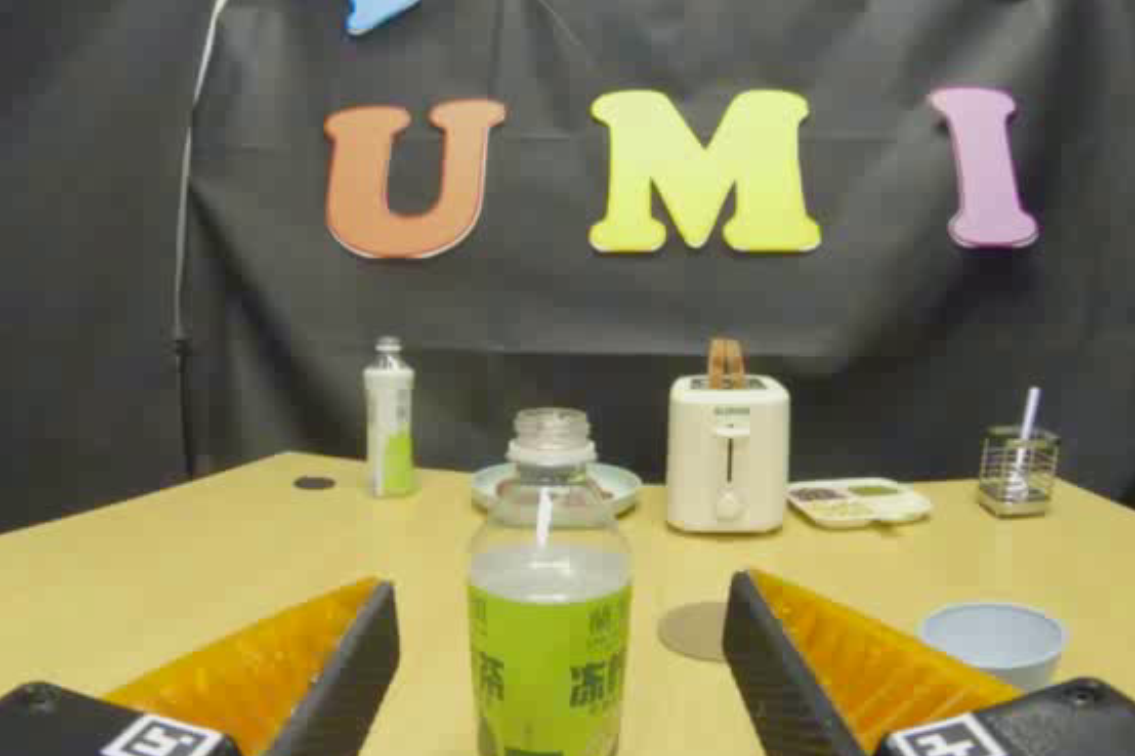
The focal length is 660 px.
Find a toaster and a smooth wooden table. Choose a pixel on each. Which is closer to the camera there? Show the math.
Toaster: at (728, 451), depth ≈ 60.6 cm
Smooth wooden table: at (62, 593), depth ≈ 32.5 cm
Comparison: 32.5 < 60.6
Closer: smooth wooden table
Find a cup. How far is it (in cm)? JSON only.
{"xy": [990, 642], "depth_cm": 21.4}
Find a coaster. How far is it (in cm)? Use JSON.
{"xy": [693, 630], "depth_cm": 39.0}
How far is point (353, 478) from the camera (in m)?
0.810
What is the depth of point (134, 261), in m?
0.814
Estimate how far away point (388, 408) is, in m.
0.714
